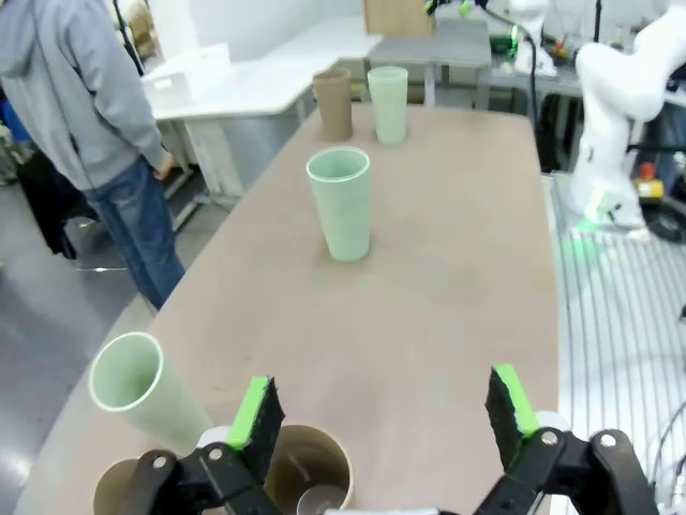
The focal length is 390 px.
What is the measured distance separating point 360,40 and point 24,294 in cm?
274.7

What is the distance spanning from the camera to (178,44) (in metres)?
1.772

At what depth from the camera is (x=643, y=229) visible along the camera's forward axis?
0.770 m

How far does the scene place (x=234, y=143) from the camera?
216.4 cm

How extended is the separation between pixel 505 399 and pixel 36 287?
289.5 centimetres

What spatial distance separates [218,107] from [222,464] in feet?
4.454

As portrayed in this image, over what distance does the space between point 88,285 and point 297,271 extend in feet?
6.656

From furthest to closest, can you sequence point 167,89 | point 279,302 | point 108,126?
point 167,89 → point 108,126 → point 279,302

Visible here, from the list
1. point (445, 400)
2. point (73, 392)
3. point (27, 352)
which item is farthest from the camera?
point (27, 352)

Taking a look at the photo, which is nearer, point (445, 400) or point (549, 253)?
point (445, 400)

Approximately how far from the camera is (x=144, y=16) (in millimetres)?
2020

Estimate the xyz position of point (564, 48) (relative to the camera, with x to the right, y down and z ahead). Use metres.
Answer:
(1.358, -1.334, 1.857)

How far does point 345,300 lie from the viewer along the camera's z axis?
1.841ft

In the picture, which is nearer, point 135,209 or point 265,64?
point 135,209

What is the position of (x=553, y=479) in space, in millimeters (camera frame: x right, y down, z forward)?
(55, 56, 80)

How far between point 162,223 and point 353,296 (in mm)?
987

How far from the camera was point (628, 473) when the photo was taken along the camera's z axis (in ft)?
0.208

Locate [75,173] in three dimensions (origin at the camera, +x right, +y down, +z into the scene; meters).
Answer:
(-0.814, -0.280, 0.961)

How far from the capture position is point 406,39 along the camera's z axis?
6.388ft

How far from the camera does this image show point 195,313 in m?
0.574

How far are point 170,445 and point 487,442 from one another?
355mm

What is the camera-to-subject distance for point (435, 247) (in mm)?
620

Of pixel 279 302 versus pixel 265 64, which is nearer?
pixel 279 302
